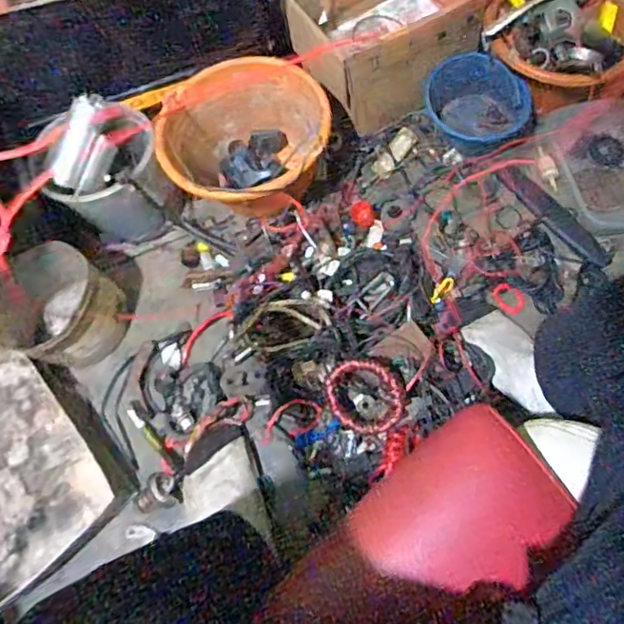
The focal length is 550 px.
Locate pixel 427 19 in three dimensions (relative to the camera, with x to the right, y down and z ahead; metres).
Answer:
(0.190, -0.484, 0.830)

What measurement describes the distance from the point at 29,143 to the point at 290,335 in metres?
0.446

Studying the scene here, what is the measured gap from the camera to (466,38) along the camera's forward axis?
83.5 centimetres

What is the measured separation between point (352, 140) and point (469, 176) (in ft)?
0.699

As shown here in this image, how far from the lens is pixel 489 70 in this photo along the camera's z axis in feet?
2.794

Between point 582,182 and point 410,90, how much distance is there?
330mm

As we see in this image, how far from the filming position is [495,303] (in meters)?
0.816

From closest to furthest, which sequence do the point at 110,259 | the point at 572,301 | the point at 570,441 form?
the point at 570,441 → the point at 572,301 → the point at 110,259

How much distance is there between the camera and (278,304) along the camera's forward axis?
751mm

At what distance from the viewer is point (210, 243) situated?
0.920 metres

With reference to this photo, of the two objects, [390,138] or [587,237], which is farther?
[390,138]

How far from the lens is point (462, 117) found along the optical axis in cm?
89.2

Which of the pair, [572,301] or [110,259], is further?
[110,259]

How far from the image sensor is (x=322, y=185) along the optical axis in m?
0.904

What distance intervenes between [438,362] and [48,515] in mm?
560

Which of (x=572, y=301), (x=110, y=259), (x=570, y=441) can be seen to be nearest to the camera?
(x=570, y=441)

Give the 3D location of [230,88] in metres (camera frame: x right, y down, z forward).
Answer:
(-0.131, -0.369, 0.889)

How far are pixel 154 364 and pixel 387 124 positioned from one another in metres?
0.536

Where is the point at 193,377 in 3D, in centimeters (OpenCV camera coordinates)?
(-16.5, 8.9, 86.3)

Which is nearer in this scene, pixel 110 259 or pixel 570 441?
pixel 570 441

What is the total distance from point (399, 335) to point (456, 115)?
408 mm

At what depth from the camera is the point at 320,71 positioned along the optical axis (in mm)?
868

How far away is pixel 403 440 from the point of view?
2.398 feet
